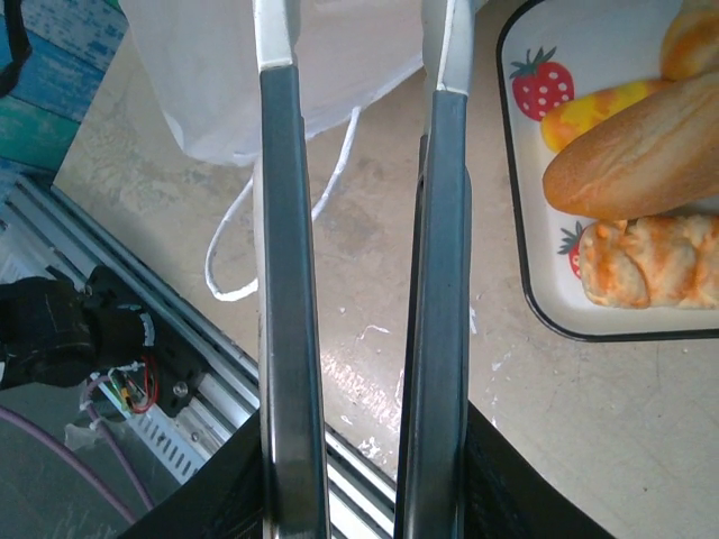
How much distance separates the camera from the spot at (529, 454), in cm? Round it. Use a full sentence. The depth of the spot at (529, 454) is 32 cm.
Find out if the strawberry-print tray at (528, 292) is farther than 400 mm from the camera nope
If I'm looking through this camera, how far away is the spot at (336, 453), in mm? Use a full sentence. The range from the camera to the spot at (336, 453) is 383 mm.
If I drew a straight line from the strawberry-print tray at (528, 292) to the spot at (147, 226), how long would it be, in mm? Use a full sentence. The actual distance between the strawberry-print tray at (528, 292) and the spot at (147, 226) is close to 409 mm.
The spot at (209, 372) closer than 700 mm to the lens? yep
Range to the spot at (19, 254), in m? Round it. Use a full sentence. The spot at (19, 254) appears at a camera distance of 0.58 m.
